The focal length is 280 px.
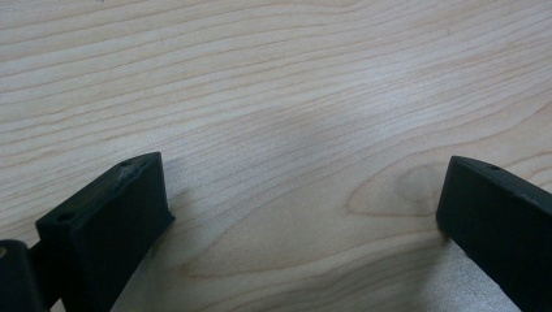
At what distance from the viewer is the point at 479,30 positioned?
134mm

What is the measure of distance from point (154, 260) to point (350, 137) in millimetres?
82

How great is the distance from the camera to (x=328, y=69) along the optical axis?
0.404 feet

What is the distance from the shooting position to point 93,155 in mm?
106

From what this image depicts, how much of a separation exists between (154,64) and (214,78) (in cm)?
2.8

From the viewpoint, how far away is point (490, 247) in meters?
0.07

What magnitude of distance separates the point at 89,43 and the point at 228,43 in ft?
0.21

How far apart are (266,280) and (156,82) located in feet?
0.30

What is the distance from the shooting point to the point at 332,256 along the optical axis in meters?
0.09

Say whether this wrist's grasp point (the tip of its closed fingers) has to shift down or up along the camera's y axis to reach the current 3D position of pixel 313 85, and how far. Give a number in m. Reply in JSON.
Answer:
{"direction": "up", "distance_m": 0.038}

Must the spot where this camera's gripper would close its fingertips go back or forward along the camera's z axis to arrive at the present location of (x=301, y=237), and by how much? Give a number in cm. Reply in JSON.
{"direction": "back", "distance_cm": 2.0}

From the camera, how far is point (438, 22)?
0.447 feet

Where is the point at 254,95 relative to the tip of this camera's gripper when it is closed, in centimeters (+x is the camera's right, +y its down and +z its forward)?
(-1.9, -3.3, 0.4)

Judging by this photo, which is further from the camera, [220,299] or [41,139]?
[41,139]

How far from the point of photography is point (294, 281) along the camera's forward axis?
3.45 inches

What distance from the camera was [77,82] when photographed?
0.393 feet

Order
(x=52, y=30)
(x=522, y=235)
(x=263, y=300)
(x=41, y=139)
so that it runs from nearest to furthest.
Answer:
(x=522, y=235)
(x=263, y=300)
(x=41, y=139)
(x=52, y=30)

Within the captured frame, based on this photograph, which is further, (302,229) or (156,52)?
(156,52)

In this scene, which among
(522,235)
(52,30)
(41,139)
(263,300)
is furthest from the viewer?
(52,30)

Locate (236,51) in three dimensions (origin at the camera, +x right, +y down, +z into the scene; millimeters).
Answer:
(-18, -48, 128)

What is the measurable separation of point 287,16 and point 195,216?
0.339ft

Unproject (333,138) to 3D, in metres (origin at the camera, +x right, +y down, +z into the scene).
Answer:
(0.022, -0.007, 0.109)

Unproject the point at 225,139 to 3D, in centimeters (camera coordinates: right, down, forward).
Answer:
(-1.9, -0.6, 10.9)

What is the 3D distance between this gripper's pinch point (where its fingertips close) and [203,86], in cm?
5.5

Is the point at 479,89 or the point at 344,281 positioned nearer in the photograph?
the point at 344,281

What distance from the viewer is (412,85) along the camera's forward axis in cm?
12.0

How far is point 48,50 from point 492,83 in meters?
0.20
